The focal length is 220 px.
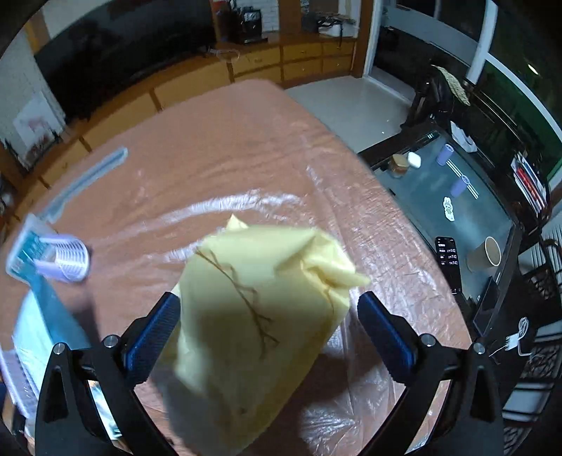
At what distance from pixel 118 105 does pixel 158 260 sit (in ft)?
4.885

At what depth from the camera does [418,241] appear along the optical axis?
0.130 metres

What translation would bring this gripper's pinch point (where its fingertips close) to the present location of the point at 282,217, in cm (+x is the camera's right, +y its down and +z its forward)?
(0.6, -4.9, 1.5)

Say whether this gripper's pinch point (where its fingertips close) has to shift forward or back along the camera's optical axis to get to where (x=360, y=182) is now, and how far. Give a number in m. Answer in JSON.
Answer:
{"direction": "forward", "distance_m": 0.024}

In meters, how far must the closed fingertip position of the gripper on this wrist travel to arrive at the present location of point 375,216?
0.089

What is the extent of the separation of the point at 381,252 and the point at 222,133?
0.566 feet

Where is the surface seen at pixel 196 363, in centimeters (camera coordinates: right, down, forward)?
(-4.0, 6.8, 9.6)

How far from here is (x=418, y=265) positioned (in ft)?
0.403

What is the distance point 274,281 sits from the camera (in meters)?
0.099

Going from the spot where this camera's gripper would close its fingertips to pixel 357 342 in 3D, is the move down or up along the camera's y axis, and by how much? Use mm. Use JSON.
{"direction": "down", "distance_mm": 25}

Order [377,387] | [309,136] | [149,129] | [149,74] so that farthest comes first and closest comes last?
1. [149,74]
2. [149,129]
3. [309,136]
4. [377,387]

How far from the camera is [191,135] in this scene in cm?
19.0

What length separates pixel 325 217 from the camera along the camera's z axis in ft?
0.467

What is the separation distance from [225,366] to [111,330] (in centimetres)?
9.5

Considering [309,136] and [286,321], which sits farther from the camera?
[309,136]

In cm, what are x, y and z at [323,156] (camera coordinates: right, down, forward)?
(4.2, -6.5, 16.6)

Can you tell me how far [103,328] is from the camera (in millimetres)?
114

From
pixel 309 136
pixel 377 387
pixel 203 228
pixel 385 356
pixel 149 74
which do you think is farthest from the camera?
pixel 149 74

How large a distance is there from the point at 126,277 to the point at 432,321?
0.216 meters

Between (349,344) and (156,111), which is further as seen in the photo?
(156,111)

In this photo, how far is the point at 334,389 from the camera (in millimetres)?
95

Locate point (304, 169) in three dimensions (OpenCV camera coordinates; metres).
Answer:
(0.025, -0.052, 0.161)

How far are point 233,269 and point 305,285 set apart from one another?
35mm

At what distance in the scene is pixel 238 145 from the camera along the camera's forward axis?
6.98 inches

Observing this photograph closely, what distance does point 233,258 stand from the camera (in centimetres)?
10.4

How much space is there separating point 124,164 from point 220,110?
122mm

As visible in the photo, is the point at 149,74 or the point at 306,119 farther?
the point at 149,74
